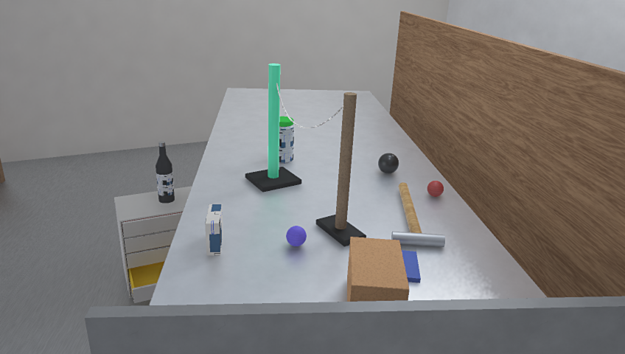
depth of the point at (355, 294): 73 centimeters
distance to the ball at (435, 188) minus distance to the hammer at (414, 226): 18 centimeters
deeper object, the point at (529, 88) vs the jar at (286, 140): the jar at (286, 140)
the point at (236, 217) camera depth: 110 centimeters
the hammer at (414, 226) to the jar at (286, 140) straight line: 51 centimeters
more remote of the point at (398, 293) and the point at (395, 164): the point at (395, 164)
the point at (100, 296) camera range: 230 centimeters
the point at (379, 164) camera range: 137 centimeters
